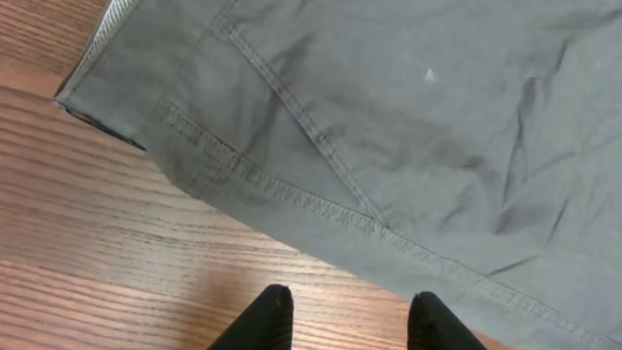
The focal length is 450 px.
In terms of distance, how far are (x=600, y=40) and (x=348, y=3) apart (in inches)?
5.95

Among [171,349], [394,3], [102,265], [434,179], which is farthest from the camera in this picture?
[171,349]

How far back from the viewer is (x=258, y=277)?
0.301 m

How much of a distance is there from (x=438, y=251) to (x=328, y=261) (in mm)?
70

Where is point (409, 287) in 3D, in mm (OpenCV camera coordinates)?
(66, 74, 296)

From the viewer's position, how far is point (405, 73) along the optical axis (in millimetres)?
248

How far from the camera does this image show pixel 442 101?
0.835ft

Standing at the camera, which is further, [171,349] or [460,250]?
[171,349]

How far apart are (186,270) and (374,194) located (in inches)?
5.12

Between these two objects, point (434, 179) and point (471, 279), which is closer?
point (434, 179)

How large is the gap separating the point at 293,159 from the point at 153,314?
144mm

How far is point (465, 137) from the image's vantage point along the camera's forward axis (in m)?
0.261

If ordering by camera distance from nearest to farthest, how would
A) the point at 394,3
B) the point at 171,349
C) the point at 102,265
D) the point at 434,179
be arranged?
the point at 394,3, the point at 434,179, the point at 102,265, the point at 171,349

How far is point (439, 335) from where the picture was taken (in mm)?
70

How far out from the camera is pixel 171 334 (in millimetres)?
312

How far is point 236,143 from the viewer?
0.254m

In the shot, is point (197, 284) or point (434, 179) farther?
point (197, 284)

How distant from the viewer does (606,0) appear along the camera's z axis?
0.768 feet

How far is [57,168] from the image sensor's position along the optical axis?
0.267 m

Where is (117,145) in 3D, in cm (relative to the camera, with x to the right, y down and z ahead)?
(-10.9, -1.7, 26.4)

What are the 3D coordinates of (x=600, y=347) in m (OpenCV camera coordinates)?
(0.227, 0.136, 0.335)

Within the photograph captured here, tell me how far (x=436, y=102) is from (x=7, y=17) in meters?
0.231
